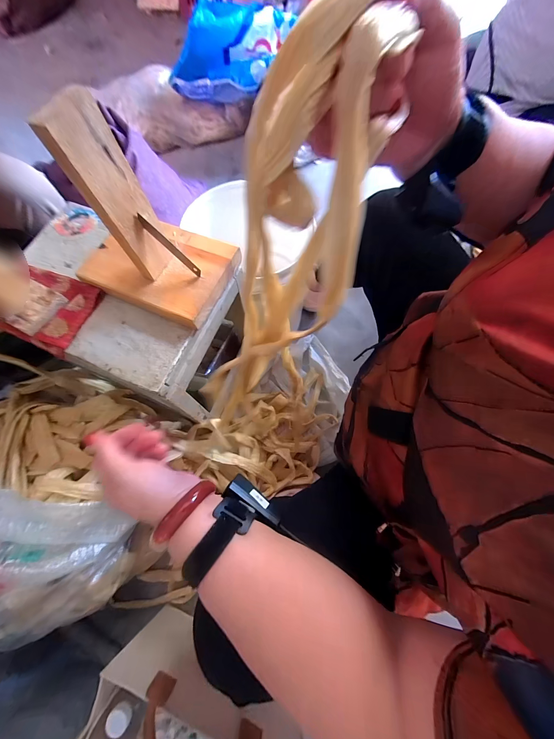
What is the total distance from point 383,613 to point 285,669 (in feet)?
0.312

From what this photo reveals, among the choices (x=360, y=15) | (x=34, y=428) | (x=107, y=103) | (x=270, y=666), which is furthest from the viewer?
(x=107, y=103)

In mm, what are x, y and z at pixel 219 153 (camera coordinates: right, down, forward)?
(-257, -968, 1255)

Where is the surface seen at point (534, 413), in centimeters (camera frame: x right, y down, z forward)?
(15.4, 2.6, 16.8)

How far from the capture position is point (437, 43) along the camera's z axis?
0.530ft

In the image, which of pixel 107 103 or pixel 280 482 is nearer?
pixel 280 482

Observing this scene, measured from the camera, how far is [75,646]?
1.984 feet

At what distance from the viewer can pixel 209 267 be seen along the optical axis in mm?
408

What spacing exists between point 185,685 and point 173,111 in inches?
70.01

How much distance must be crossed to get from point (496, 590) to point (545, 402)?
111 mm

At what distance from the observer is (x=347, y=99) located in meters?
0.137

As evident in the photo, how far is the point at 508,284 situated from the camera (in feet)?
0.654

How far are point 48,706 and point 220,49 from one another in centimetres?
183.0

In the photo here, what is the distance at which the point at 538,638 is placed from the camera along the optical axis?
5.43 inches

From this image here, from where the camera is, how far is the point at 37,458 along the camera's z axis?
48.2 centimetres

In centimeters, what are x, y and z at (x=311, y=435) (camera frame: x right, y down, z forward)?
(8.8, 17.1, 72.3)

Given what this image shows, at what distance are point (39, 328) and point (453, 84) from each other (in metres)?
0.528

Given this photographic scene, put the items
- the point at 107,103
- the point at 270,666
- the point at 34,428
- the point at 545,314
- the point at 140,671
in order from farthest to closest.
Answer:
the point at 107,103, the point at 34,428, the point at 140,671, the point at 270,666, the point at 545,314

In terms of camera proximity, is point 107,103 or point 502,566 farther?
point 107,103

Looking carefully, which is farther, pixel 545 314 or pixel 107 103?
pixel 107 103

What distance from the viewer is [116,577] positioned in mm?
491

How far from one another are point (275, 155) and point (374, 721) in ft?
1.141

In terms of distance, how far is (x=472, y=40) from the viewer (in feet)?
2.106
